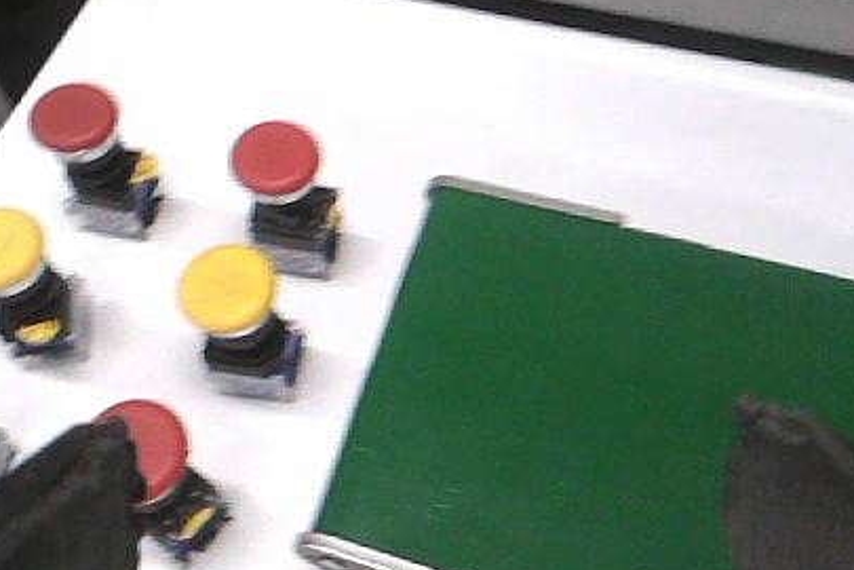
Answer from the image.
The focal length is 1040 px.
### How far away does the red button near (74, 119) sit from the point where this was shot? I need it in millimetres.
437 millimetres

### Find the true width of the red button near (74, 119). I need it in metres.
0.036 metres

